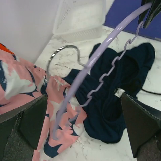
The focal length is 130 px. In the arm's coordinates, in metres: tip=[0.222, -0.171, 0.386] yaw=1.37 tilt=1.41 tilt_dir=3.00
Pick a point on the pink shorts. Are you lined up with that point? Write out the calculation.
Pink shorts: pixel (9, 84)
Going straight down, the gripper lands at: (122, 135)
Error right in the image ≈ -0.196 m
Error up in the image ≈ 0.081 m
Image right, in the arm's axes = (cos(yaw), sin(yaw)) = (cos(1.37), sin(1.37)) = (0.199, 0.980)
Image up, in the arm's axes = (-sin(yaw), cos(yaw)) = (-0.980, 0.199)
Move = error right × image right + error up × image up = -0.196 × (0.199, 0.980) + 0.081 × (-0.980, 0.199) = (-0.118, -0.176) m
Target = tip + move = (0.222, -0.171) + (-0.118, -0.176) = (0.104, -0.347) m
Length of the move = √((-0.118)² + (-0.176)²) = 0.212 m
Lined up (within 0.02 m)? 0.212 ≥ 0.02, so no
